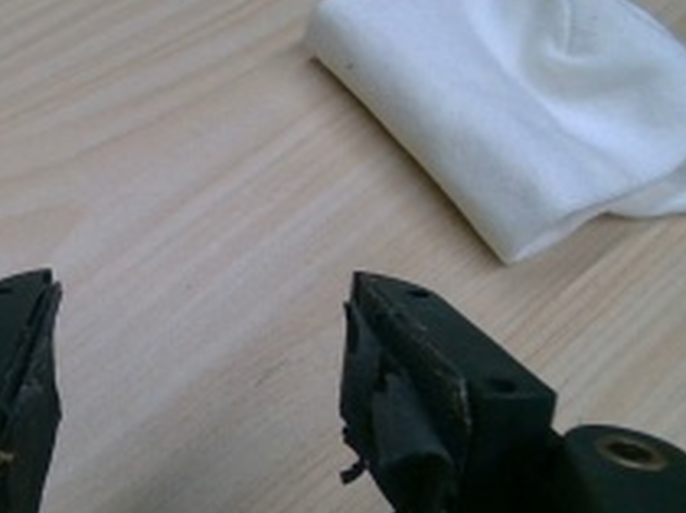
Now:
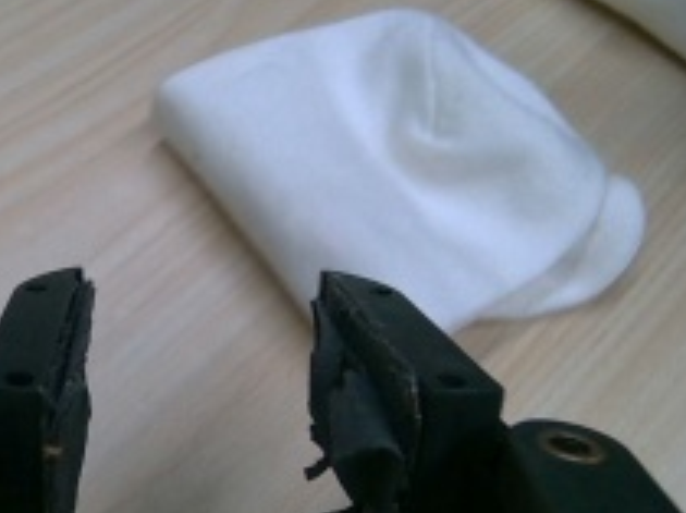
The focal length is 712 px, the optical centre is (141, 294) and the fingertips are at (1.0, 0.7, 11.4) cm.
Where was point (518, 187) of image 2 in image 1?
[646, 99]
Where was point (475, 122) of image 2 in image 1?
[608, 39]
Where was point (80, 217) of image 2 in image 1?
[242, 116]
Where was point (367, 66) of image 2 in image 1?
out of view
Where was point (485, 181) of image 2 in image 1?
[614, 93]
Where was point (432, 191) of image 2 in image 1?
[563, 102]
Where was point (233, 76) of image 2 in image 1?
out of view
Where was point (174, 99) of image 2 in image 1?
[331, 15]
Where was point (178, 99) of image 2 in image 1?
[334, 15]
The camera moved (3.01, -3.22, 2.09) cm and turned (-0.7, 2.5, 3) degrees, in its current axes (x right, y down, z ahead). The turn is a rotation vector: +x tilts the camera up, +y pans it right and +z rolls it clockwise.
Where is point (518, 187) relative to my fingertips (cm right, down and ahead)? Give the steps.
Same point in image 1: (646, 99)
Lens distortion: small
Without the rotation = (646, 99) rotated by (0.7, -2.5, -3) degrees = (592, 71)
Disparity in y = 71 - 187 = -116 px
Pixels from centre = 71 - 294 = -223 px
Depth = (focal length × move down - pixels from centre × move ahead) / disparity = (712 × (-3.22) - (-223) × 2.09) / (-116) = (-2292.64 - (-466.07)) / (-116) = -1826.57 / (-116) = 15.7 cm
Right of the camera = (x - centre x) × depth / focal length = (518 - 141) × 15.7 / 712 = 8.3 cm
Down from the camera = (y - centre y) × depth / focal length = (187 - 294) × 15.7 / 712 = -2.4 cm
Offset = (right, down, depth) - fingertips = (8.3, -2.4, 15.7) - (1.0, 0.7, 11.4) = (7.3, -3.1, 4.3) cm
Between the fingers? no
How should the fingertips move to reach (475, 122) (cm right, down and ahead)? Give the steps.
Same point in image 1: (608, 39)
Lens distortion: small
Without the rotation = (608, 39) rotated by (0.7, -2.5, -3) degrees = (553, 13)
Disparity in y = 13 - 122 = -109 px
Pixels from centre = 13 - 294 = -281 px
Depth = (focal length × move down - pixels from centre × move ahead) / disparity = (712 × (-3.22) - (-281) × 2.09) / (-109) = (-2292.64 - (-587.29)) / (-109) = -1705.35 / (-109) = 15.6 cm
Right of the camera = (x - centre x) × depth / focal length = (475 - 141) × 15.6 / 712 = 7.3 cm
Down from the camera = (y - centre y) × depth / focal length = (122 - 294) × 15.6 / 712 = -3.8 cm
Offset = (right, down, depth) - fingertips = (7.3, -3.8, 15.6) - (1.0, 0.7, 11.4) = (6.3, -4.5, 4.2) cm
Between the fingers? no
